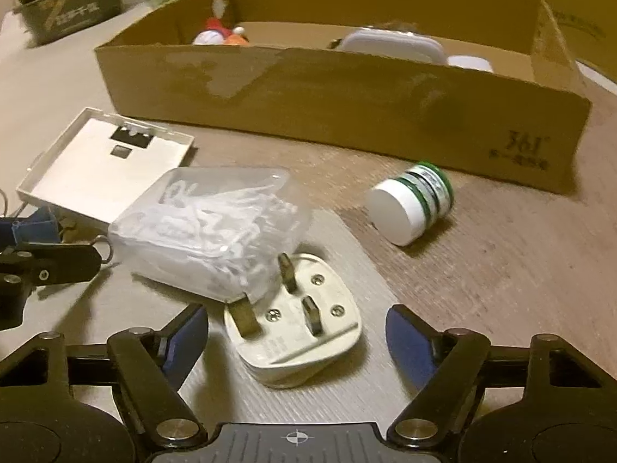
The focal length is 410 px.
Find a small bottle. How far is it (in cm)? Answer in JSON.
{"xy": [410, 202], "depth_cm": 17.5}
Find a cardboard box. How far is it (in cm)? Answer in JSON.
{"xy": [513, 123], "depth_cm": 18.8}
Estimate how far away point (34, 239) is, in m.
0.173
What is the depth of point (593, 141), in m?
0.237
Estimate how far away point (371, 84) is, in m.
0.206
